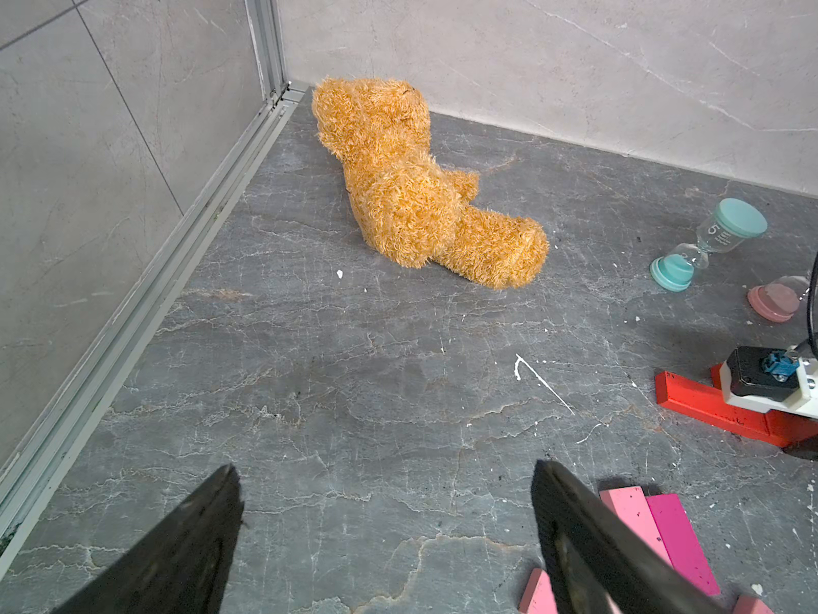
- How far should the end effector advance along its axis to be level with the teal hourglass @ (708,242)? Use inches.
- 10.8 in
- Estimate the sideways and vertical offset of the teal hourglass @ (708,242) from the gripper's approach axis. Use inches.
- 13.0 in to the right and 1.0 in down
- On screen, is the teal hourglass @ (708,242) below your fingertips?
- no
